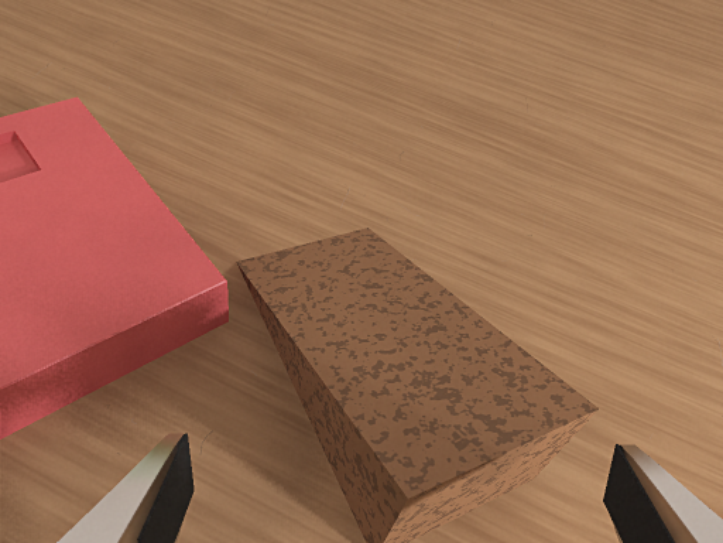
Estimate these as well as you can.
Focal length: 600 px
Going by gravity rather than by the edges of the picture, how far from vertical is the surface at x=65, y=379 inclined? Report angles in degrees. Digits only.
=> 0
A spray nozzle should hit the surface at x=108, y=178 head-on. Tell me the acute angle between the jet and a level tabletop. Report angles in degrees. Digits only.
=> 90
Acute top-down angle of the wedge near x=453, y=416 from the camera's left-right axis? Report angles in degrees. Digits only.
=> 64
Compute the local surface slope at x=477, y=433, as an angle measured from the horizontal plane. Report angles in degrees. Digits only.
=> 22
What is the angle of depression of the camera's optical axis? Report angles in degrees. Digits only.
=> 49
